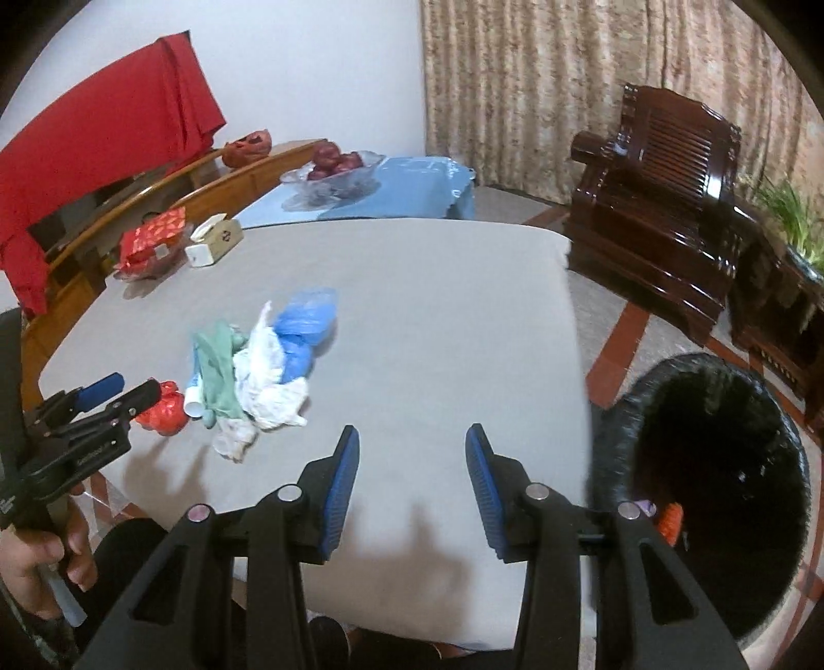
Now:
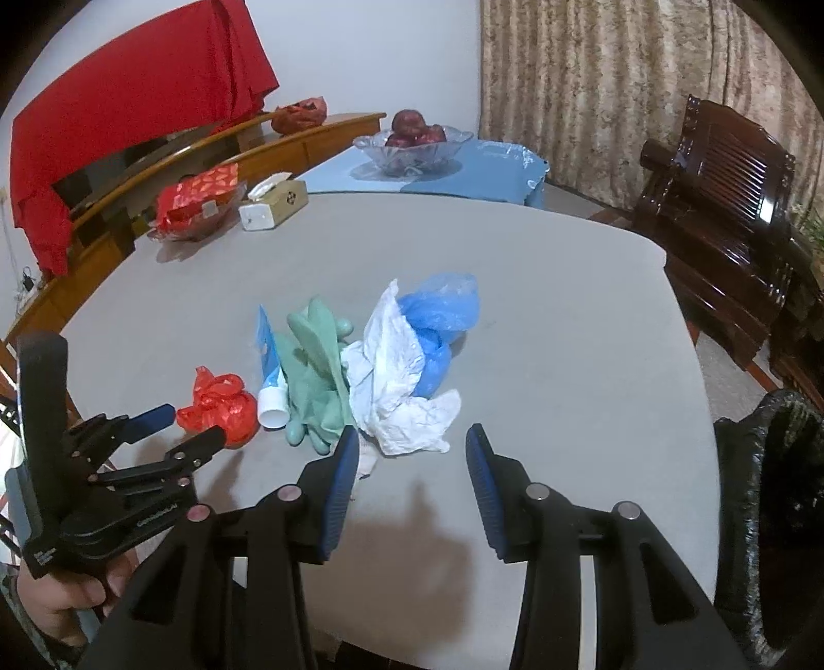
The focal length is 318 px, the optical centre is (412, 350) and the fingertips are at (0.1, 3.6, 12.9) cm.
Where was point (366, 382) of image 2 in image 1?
[245, 376]
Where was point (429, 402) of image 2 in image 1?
[282, 386]
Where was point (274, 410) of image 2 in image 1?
[193, 402]
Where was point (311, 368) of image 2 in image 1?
[215, 371]
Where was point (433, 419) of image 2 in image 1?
[287, 399]
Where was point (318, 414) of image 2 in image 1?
[217, 401]
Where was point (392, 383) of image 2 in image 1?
[261, 376]
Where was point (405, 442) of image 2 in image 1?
[271, 418]
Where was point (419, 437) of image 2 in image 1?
[280, 413]
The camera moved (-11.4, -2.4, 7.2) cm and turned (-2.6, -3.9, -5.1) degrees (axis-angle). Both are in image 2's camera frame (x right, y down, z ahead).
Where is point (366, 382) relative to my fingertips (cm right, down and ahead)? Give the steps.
Same point in image 1: (245, 376)
Lens distortion: too large to triangulate
Depth by eye ≈ 22.3 cm
Right of the camera = (x - centre x) × depth / focal length = (366 - 412) × 22.3 / 318 = -3.2 cm
Down from the camera = (y - centre y) × depth / focal length = (382 - 350) × 22.3 / 318 = 2.2 cm
From the fingertips = (right, down, depth) - fingertips = (-3.2, 2.2, 22.3) - (0.1, 3.6, 12.9) = (-3.3, -1.4, 9.4) cm
Is that point where the fingertips would close? no
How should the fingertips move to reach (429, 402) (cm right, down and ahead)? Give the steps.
Same point in image 1: (282, 386)
Lens distortion: too large to triangulate
Depth by eye ≈ 21.3 cm
Right of the camera = (x - centre x) × depth / focal length = (429 - 412) × 21.3 / 318 = 1.1 cm
Down from the camera = (y - centre y) × depth / focal length = (402 - 350) × 21.3 / 318 = 3.5 cm
From the fingertips = (right, down, depth) - fingertips = (1.1, 3.5, 21.3) - (0.1, 3.6, 12.9) = (1.0, -0.1, 8.4) cm
Is that point where the fingertips would close? no
